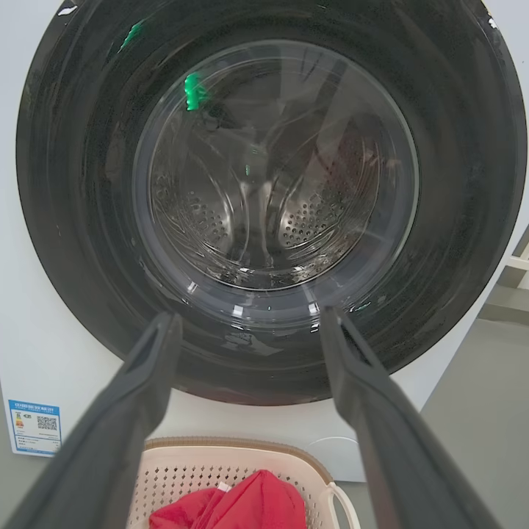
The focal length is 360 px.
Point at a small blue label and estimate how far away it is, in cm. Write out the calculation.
Location: (34, 417)
Edges: (12, 427), (61, 427)
Size in the image = 61 - 12 = 49 px
Physical size ≈ 6.7 cm
Depth = focal length × physical size / size in the image = 360 × 6.7 / 49 = 49.2 cm
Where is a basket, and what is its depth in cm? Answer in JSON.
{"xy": [188, 463], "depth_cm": 45.9}
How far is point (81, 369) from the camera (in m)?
0.436
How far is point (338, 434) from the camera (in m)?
0.515
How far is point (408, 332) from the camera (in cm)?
39.8
